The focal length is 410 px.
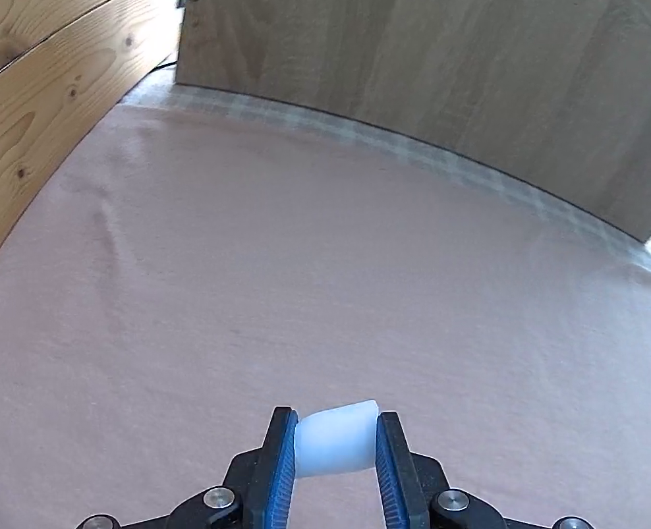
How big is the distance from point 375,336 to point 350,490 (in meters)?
0.09

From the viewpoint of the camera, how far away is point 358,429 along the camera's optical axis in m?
0.11

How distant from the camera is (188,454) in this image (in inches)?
6.38

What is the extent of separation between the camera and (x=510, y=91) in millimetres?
310

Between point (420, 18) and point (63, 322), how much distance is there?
1.081 feet

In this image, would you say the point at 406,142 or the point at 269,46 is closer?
the point at 269,46

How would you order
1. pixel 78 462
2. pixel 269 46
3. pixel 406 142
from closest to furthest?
pixel 78 462 → pixel 269 46 → pixel 406 142

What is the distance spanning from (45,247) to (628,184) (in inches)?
20.49

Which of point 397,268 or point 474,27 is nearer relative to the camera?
point 397,268

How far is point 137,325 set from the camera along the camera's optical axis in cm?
19.3

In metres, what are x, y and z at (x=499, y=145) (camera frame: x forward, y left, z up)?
(0.348, -0.162, 0.116)

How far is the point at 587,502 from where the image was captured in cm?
18.3

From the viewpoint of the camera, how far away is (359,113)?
13.60 inches

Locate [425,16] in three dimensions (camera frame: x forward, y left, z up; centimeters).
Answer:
(27.9, -7.8, 20.5)

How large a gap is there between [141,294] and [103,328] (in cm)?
2.8

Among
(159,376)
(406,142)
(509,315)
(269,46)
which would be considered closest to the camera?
(159,376)

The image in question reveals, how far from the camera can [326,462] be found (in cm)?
10.4

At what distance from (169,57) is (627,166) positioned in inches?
19.22

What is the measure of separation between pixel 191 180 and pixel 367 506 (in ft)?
0.74

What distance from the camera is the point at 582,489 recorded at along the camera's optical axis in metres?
0.19

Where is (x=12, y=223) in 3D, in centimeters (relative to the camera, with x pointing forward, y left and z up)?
(20.6, 20.2, 3.4)

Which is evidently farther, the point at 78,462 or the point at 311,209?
the point at 311,209

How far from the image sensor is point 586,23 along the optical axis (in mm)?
251
